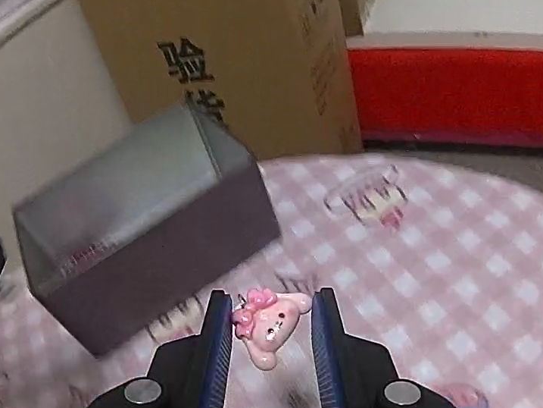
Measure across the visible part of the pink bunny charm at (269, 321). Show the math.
Physical span ≈ 1.7 cm
Edge pixels: (239, 303), (291, 335)
Span in pixels = √((291 − 239)² + (335 − 303)²) = 61 px
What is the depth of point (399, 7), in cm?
123.7
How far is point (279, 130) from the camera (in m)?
0.945
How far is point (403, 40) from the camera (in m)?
1.131
